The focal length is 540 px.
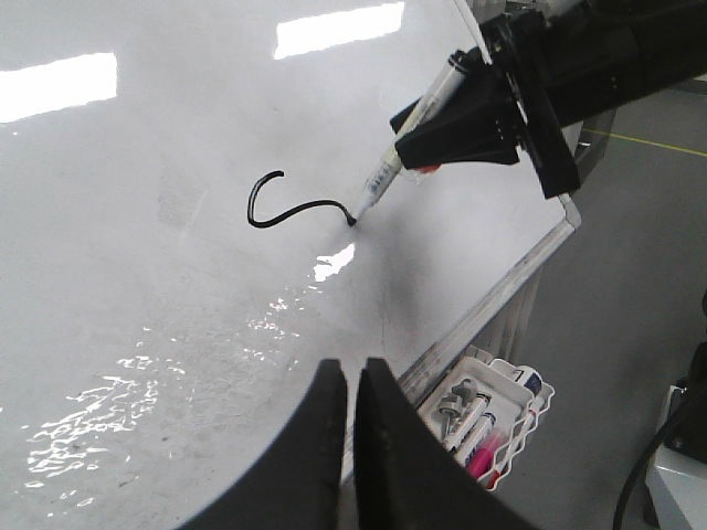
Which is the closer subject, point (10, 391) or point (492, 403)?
point (10, 391)

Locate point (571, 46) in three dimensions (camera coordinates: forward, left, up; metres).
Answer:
(0.294, -0.116, 0.105)

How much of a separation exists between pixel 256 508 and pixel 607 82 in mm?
299

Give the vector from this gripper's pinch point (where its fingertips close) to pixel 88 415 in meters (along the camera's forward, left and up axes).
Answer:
(0.129, 0.118, -0.044)

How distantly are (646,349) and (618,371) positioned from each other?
0.619 feet

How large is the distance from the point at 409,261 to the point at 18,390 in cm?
27.0

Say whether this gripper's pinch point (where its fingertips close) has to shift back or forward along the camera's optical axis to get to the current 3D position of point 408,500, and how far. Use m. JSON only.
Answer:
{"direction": "back", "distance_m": 0.050}

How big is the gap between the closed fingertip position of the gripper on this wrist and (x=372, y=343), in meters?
0.257

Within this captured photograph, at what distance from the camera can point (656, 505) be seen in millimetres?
460

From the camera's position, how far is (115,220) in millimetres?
281

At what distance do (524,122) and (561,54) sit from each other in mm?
39

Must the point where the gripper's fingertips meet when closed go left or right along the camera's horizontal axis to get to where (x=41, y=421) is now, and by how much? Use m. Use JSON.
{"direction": "left", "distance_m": 0.132}

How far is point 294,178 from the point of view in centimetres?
37.1

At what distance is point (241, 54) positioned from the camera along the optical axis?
0.374 meters

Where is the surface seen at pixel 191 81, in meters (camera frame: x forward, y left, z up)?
(0.339, 0.101, 0.100)

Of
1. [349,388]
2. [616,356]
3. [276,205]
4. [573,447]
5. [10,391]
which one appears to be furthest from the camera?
[616,356]

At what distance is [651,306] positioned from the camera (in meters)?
2.046

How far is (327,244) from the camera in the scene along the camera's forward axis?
372mm

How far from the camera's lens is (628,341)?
1.865 m

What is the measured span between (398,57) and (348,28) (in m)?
0.058

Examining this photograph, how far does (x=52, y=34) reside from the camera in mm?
290

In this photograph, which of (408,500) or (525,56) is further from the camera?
(525,56)

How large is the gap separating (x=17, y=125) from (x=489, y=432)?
48.5cm

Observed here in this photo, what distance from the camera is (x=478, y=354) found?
28.35 inches

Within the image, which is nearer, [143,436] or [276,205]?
[143,436]

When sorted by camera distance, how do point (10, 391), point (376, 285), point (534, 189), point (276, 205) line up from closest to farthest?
point (10, 391) < point (276, 205) < point (376, 285) < point (534, 189)

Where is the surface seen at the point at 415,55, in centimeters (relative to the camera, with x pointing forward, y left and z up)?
(51.5, -5.8, 17.6)
